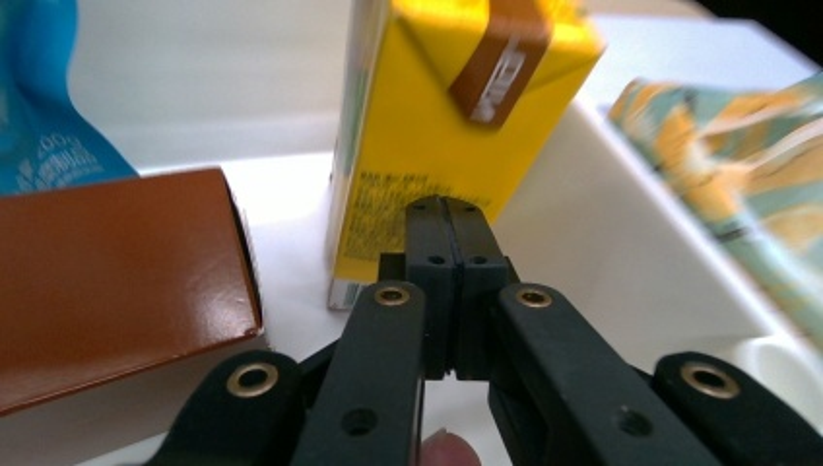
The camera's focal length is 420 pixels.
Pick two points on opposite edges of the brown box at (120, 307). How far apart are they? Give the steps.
Physical size ≈ 6.6 cm
Endpoints: (104, 185), (138, 439)
Size in the image = √((138 - 104)² + (439 - 185)²) = 256 px
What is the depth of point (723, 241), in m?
0.137
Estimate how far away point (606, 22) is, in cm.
36.0
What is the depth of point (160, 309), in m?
0.085
